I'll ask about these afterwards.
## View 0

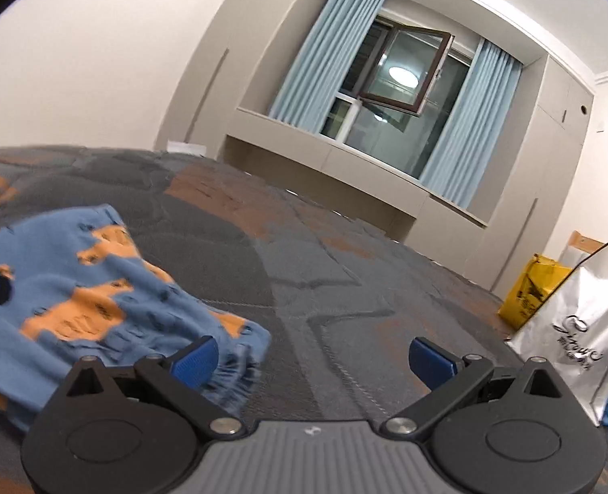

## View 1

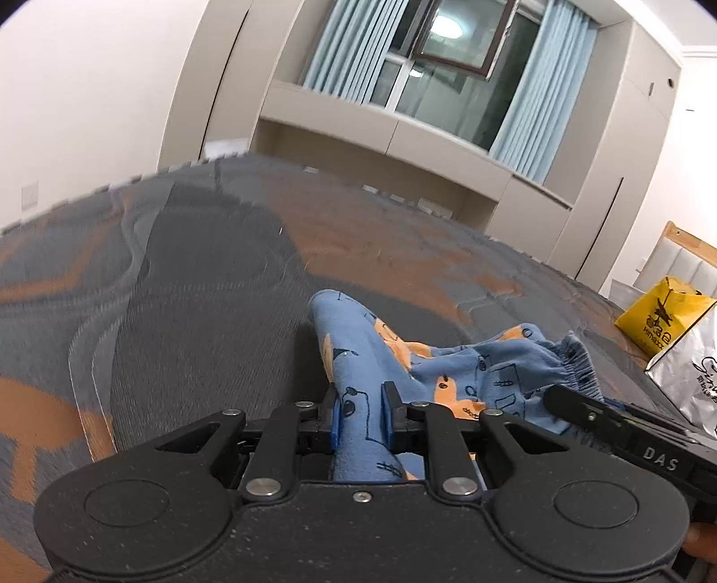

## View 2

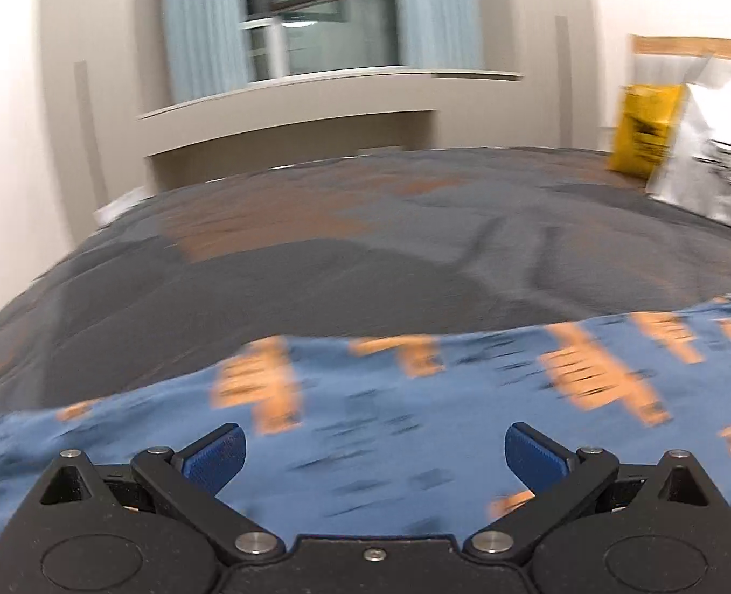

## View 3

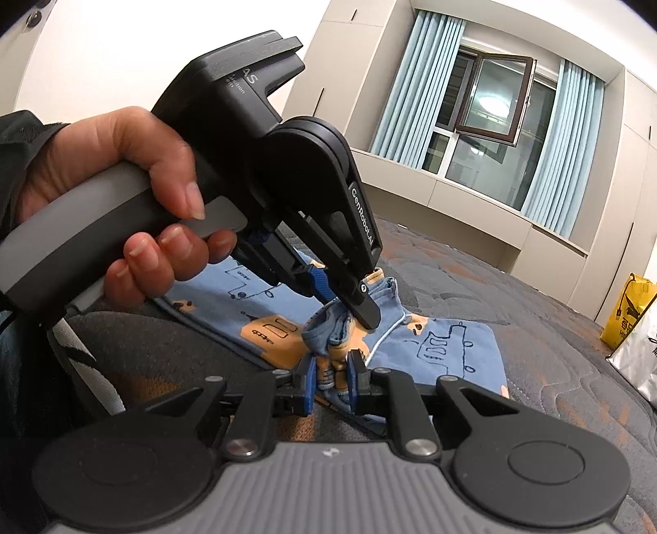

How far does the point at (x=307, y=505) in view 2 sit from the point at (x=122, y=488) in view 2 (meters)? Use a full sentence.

The vector from the point at (x=122, y=488) in view 2 to the point at (x=307, y=505) in view 2 has a length of 0.1 m.

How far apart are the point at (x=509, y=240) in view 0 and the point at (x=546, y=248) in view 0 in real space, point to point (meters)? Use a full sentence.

Going straight from the point at (x=509, y=240) in view 0 to the point at (x=546, y=248) in view 0 covers 0.4 m.

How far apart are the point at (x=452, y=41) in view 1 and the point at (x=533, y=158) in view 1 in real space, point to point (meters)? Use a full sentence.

The vector from the point at (x=452, y=41) in view 1 to the point at (x=533, y=158) in view 1 has a length of 1.0 m.

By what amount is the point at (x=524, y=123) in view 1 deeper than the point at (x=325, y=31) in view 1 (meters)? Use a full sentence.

The distance from the camera to the point at (x=524, y=123) in view 1 exceeds that to the point at (x=325, y=31) in view 1 by 0.3 m.

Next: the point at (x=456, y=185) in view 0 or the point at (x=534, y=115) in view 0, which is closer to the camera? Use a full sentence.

Of the point at (x=456, y=185) in view 0 and the point at (x=534, y=115) in view 0, the shallower in depth is the point at (x=534, y=115) in view 0.

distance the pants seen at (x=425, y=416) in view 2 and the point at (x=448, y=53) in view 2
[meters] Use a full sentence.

The segment joining the pants seen at (x=425, y=416) in view 2 and the point at (x=448, y=53) in view 2 has a length of 2.3 m.

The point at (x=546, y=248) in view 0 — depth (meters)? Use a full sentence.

From the lens, the point at (x=546, y=248) in view 0 is about 1.6 m away.

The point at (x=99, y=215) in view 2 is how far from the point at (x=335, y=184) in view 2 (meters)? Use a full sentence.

The 3D distance between the point at (x=335, y=184) in view 2 and the point at (x=99, y=215) in view 2 comes to 0.8 m.

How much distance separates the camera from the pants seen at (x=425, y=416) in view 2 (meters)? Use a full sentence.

Seen from the camera, the pants seen at (x=425, y=416) in view 2 lies at a depth of 0.2 m.

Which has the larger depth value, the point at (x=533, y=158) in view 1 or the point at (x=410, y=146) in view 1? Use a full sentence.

Between the point at (x=533, y=158) in view 1 and the point at (x=410, y=146) in view 1, the more distant from the lens is the point at (x=533, y=158) in view 1.

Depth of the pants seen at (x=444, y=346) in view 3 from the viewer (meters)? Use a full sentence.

The distance from the camera to the pants seen at (x=444, y=346) in view 3 is 0.2 m.

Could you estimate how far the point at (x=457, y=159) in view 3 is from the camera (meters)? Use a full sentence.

The camera's distance to the point at (x=457, y=159) in view 3 comes out to 2.3 m.

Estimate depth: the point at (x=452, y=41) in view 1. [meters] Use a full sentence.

The depth of the point at (x=452, y=41) in view 1 is 1.7 m.

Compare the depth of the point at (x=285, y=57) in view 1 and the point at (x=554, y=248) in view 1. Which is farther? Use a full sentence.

Comparing the point at (x=285, y=57) in view 1 with the point at (x=554, y=248) in view 1, the object at greater depth is the point at (x=554, y=248) in view 1.

